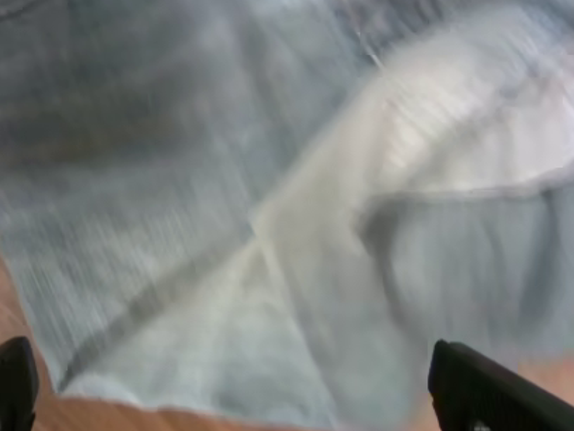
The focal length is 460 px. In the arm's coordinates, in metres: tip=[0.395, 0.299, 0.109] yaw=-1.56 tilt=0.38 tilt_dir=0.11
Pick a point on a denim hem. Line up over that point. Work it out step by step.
Denim hem: at (220, 295)
Spot straight below the gripper: (253, 258)
Error right in the image ≈ -0.015 m
Error up in the image ≈ -0.017 m
Image right, in the arm's axes = (cos(yaw), sin(yaw)) = (cos(-1.56), sin(-1.56)) = (0.011, -1.000)
Image up, in the arm's axes = (-sin(yaw), cos(yaw)) = (1.000, 0.011)
Move = error right × image right + error up × image up = -0.015 × (0.011, -1.000) + (-0.017) × (1.000, 0.011) = (-0.017, 0.015) m
Goal = tip + move = (0.395, 0.299) + (-0.017, 0.015) = (0.378, 0.314) m
Distance to move = √((-0.017)² + 0.015²) = 0.023 m
Lined up already (within 0.02 m)? 0.023 ≥ 0.02, so no
